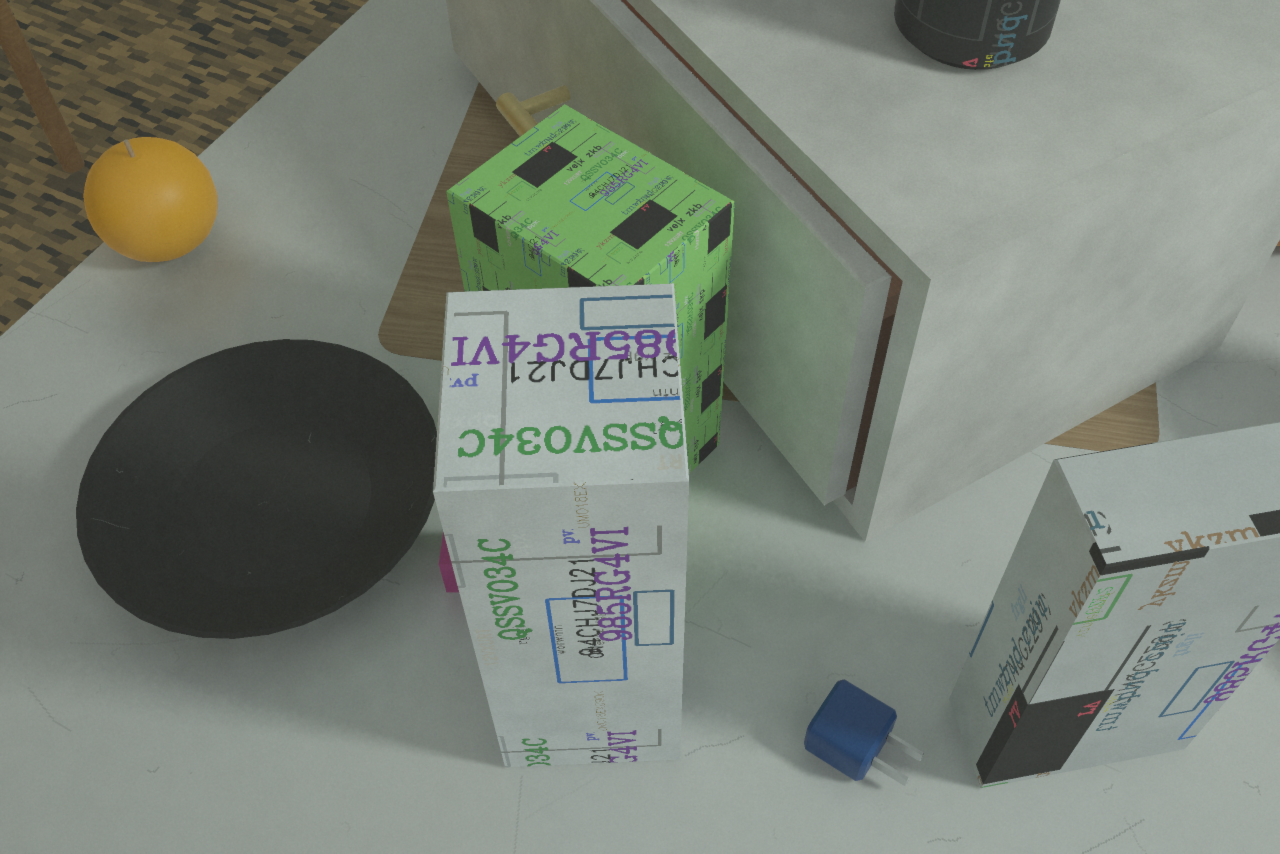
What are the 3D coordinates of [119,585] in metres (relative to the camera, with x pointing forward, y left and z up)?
(0.554, 0.228, -0.070)

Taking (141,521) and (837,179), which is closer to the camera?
(837,179)

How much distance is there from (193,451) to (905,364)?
0.348 meters

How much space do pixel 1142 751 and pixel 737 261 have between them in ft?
0.869

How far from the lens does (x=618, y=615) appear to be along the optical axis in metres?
0.423

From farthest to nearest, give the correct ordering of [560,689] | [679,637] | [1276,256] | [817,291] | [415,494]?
[1276,256], [415,494], [817,291], [560,689], [679,637]

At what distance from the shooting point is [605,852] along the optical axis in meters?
0.505

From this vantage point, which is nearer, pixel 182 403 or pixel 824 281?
pixel 824 281

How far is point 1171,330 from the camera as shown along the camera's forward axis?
23.73 inches

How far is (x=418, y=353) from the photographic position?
66.0cm

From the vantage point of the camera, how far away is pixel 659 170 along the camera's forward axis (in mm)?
501

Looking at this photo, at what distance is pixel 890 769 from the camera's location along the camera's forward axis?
508 millimetres

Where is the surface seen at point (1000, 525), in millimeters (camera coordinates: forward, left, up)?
(593, -169, -46)

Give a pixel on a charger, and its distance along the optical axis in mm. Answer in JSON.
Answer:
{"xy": [855, 733], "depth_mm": 508}

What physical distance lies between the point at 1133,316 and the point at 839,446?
0.148 m

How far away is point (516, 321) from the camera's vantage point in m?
0.395

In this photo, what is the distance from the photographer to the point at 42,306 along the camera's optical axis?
68.3cm

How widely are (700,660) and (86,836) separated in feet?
0.859
